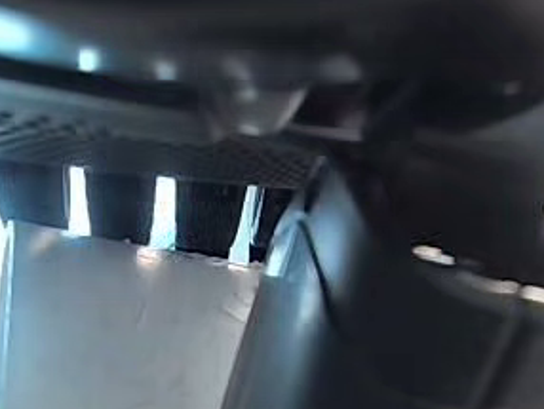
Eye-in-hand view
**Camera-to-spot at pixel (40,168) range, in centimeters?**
10.6 cm.

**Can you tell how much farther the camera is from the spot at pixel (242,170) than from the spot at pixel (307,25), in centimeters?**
2.8 cm.

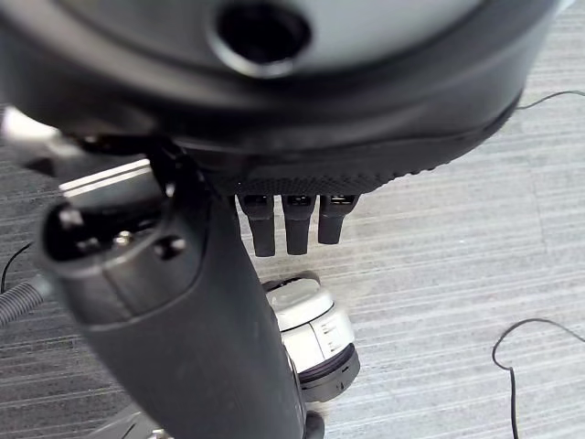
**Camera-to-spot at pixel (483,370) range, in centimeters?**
55.1 cm.

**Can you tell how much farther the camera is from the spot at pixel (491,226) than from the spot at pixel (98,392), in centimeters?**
9.2 cm.

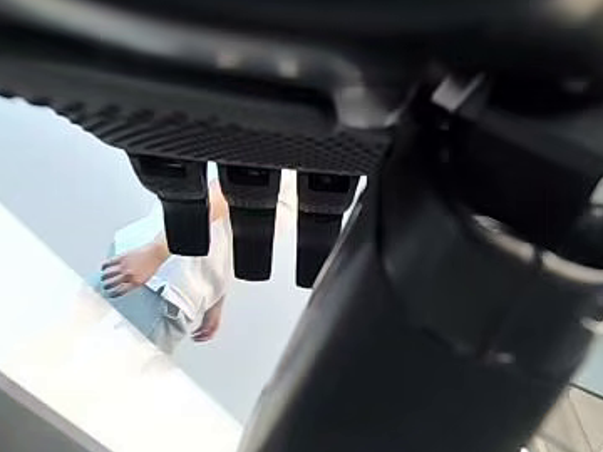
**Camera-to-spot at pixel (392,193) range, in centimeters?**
7.1 cm.

